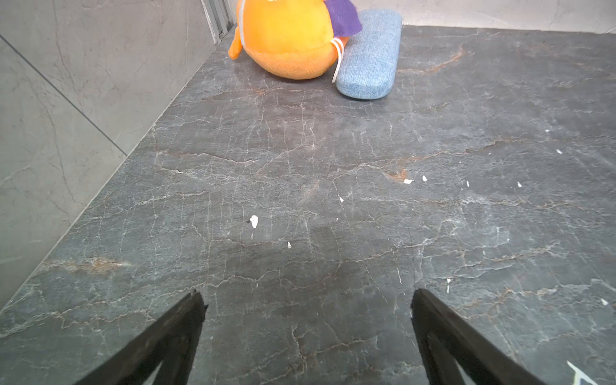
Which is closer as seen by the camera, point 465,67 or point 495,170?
point 495,170

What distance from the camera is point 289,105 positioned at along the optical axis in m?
0.245

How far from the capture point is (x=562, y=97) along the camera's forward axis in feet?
0.719

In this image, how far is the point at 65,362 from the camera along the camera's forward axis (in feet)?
0.427

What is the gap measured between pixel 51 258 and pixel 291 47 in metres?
0.255

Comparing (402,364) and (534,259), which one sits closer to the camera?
(402,364)

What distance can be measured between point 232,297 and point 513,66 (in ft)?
1.226

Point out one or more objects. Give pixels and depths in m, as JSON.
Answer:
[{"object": "pale blue oblong case", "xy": [370, 53], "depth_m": 0.223}, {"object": "orange plush toy", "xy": [286, 40], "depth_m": 0.198}]

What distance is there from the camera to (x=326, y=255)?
0.502 ft

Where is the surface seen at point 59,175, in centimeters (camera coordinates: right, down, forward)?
(-24.6, -0.8, 21.3)

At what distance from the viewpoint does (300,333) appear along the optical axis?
0.130 m

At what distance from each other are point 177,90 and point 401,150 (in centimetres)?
30.9

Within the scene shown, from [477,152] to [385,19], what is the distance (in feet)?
0.598

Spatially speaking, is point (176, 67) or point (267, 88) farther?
point (176, 67)

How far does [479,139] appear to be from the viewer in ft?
0.648

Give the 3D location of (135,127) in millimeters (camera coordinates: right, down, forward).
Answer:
(-212, -66, 265)

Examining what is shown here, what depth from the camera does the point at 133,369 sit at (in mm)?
60

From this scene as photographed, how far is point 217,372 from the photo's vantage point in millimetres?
122
